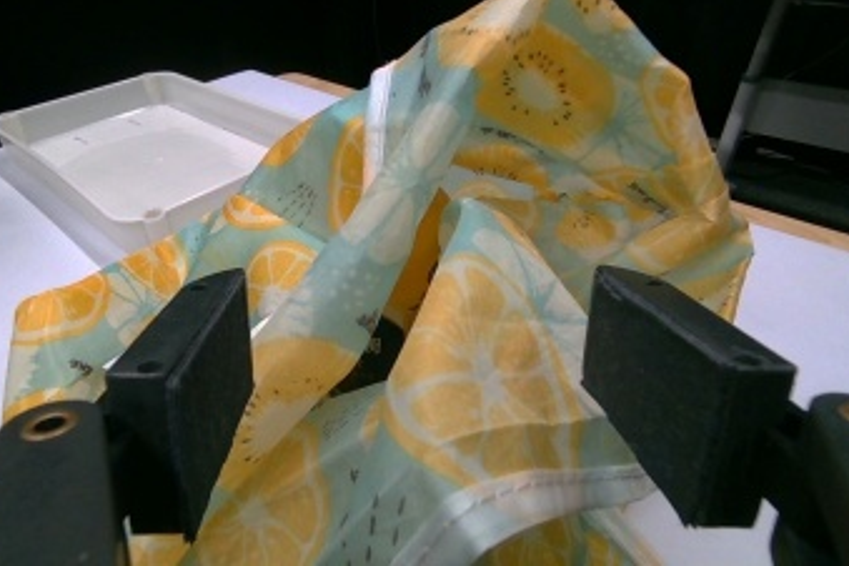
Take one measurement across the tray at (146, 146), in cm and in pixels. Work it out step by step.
Actual span ~ 22.6 cm
Edge pixels: (51, 186), (297, 117)
Span in pixels = sqrt((297 - 51)**2 + (186 - 117)**2) = 255 px
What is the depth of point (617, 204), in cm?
18.1
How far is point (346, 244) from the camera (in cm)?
12.3
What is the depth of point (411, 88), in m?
0.15
